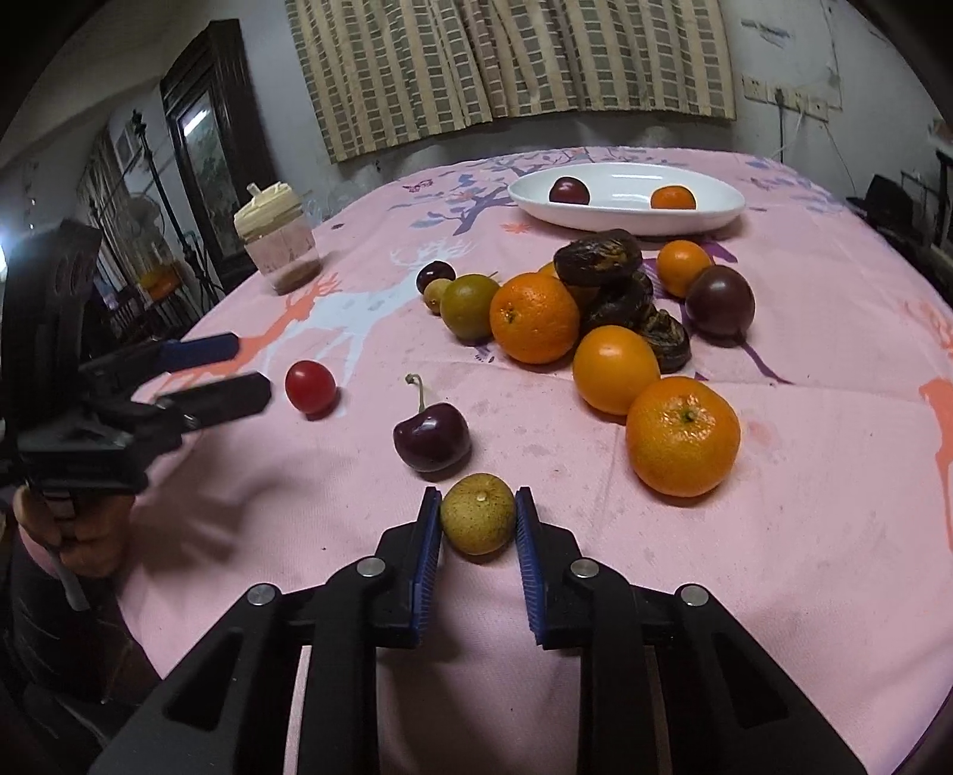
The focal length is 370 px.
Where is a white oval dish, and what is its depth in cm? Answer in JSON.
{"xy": [715, 218], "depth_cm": 22.5}
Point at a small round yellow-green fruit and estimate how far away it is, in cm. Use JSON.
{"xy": [478, 520], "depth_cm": 10.6}
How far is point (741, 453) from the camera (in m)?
0.12
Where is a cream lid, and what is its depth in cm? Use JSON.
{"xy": [269, 210], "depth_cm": 30.4}
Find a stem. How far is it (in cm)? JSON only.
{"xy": [419, 383], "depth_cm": 19.3}
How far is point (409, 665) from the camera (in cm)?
8.7
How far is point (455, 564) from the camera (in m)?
0.12
